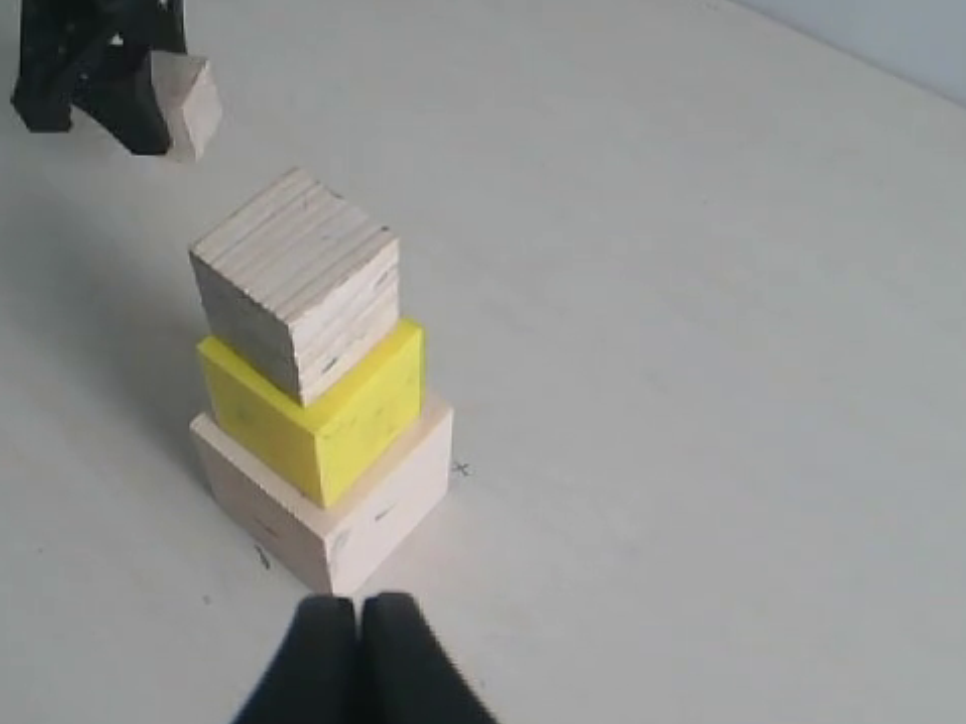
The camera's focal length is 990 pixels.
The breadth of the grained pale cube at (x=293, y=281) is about 6.7cm.
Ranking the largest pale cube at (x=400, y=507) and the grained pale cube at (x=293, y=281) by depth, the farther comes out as the largest pale cube.
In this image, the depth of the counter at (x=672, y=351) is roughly 52.5cm.
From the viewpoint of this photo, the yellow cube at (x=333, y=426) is 35.4cm away.
